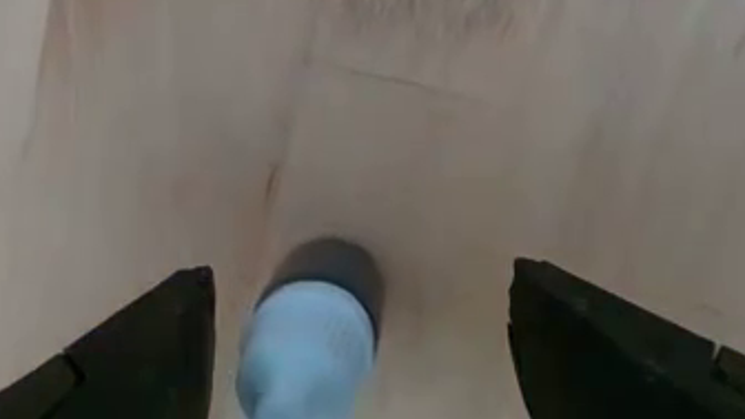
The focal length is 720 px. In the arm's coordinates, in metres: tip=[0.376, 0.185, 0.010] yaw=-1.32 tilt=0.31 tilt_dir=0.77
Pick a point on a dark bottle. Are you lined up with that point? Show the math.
Dark bottle: at (311, 338)
Spot straight below the gripper: (356, 280)
Error right in the image ≈ -0.003 m
Error up in the image ≈ 0.000 m
Image right, in the arm's axes = (cos(yaw), sin(yaw)) = (cos(-1.32), sin(-1.32)) = (0.248, -0.969)
Image up, in the arm's axes = (-sin(yaw), cos(yaw)) = (0.969, 0.248)
Move = error right · image right + error up · image up = -0.003 · (0.248, -0.969) + 0.000 · (0.969, 0.248) = (-0.001, 0.003) m
Goal = tip + move = (0.376, 0.185) + (-0.001, 0.003) = (0.375, 0.188) m
Distance to move = √((-0.001)² + 0.003²) = 0.003 m
Lined up (within 0.02 m)? 0.003 < 0.02, so yes
